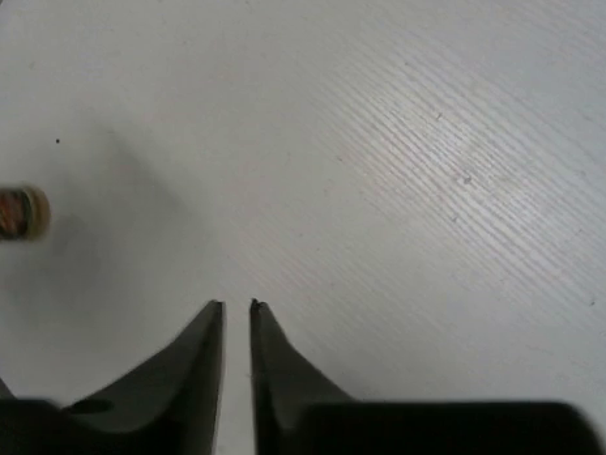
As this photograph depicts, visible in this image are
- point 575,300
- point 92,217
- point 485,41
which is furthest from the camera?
point 92,217

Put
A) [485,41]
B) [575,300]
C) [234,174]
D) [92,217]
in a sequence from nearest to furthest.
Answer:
[575,300], [485,41], [234,174], [92,217]

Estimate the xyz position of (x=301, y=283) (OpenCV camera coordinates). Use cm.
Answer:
(-0.2, 3.5, 32.3)

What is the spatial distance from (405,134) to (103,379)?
267 mm

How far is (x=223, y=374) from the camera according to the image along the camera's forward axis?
33.1cm

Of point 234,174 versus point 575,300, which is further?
point 234,174

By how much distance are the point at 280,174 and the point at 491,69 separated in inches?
5.39

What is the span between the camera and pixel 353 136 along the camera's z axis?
0.323 m

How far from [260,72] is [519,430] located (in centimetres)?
33.4

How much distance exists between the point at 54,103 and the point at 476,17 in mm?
307

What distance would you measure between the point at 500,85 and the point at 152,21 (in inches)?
9.55

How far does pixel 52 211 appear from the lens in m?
0.382

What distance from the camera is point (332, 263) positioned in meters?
0.318

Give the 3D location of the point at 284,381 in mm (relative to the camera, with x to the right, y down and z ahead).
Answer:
(-3, 27, 87)

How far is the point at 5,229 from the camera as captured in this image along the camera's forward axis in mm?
303

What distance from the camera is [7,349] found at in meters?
0.383

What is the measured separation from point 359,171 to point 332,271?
63mm

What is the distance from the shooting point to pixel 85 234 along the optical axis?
371 mm

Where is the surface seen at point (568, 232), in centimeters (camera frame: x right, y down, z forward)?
(14.2, 0.3, 28.5)

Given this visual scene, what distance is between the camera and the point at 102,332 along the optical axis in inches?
14.14

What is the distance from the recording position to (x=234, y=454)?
0.323 metres

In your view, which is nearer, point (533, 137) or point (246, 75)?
point (533, 137)

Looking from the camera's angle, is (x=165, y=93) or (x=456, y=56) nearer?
(x=456, y=56)
